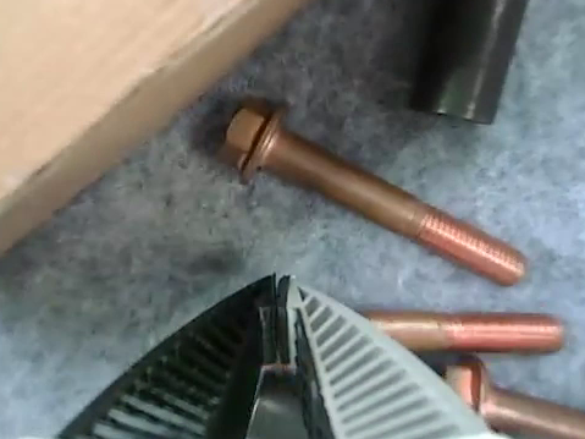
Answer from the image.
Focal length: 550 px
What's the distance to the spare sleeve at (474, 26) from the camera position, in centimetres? 9.8cm
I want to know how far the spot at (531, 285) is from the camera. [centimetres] 12.5cm
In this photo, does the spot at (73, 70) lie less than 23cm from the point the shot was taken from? yes
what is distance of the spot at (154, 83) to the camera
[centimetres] 6.4cm
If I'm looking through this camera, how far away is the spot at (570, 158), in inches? 4.6in
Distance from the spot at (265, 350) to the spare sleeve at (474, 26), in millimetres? 76mm
